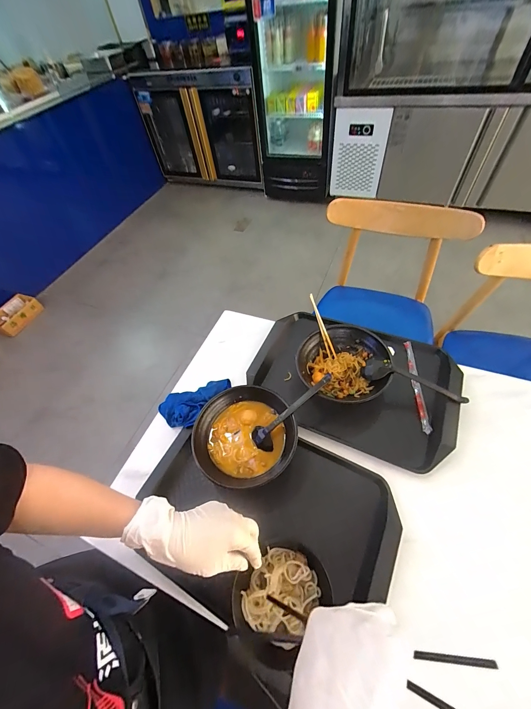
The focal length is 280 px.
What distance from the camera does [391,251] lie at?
163.7 centimetres

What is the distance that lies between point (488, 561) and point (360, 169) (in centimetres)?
253.1

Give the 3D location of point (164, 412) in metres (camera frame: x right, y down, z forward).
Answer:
(-0.224, 0.127, 0.621)

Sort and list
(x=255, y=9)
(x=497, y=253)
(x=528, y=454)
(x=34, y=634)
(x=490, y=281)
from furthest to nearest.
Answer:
(x=255, y=9) → (x=490, y=281) → (x=497, y=253) → (x=528, y=454) → (x=34, y=634)

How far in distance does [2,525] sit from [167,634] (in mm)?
339

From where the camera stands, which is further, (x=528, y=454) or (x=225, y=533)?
(x=528, y=454)

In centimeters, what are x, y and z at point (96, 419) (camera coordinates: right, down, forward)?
(-93.3, 36.1, 155.1)

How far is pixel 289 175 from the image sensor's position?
2505mm

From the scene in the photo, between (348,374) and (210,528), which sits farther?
(348,374)

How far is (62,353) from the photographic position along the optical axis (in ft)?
6.26

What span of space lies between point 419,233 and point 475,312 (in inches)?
41.19

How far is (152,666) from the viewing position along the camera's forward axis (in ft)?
1.23

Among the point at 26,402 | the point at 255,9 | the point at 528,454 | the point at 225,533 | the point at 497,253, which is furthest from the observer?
the point at 255,9

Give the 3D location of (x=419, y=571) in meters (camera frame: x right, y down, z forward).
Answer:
(0.233, 0.326, 0.423)

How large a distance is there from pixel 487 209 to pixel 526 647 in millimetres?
2560

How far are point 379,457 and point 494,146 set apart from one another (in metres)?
2.28

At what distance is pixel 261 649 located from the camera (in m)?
0.37

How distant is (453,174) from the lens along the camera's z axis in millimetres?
1962

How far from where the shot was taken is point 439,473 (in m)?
0.49

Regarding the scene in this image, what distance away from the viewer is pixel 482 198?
2.00 m

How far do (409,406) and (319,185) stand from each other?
2.47 m

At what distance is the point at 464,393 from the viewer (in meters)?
0.56

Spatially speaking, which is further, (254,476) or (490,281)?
(490,281)
